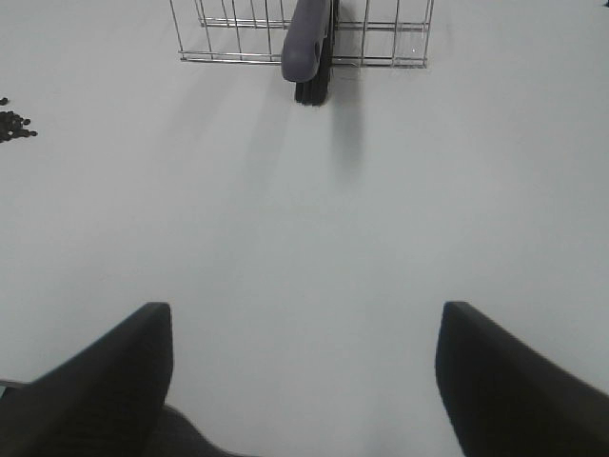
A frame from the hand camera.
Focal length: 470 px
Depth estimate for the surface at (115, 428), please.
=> Along the camera's viewing axis, the surface at (115, 428) is 8.7 centimeters out.
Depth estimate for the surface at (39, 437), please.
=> Along the camera's viewing axis, the surface at (39, 437) is 6.4 centimeters out.
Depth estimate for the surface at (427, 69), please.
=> Along the camera's viewing axis, the surface at (427, 69) is 55.6 centimeters out.
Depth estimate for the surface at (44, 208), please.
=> Along the camera's viewing axis, the surface at (44, 208) is 44.1 centimeters out.
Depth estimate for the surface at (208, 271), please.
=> Along the camera's viewing axis, the surface at (208, 271) is 39.3 centimeters out.
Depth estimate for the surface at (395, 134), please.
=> Along the camera's viewing axis, the surface at (395, 134) is 48.7 centimeters out.
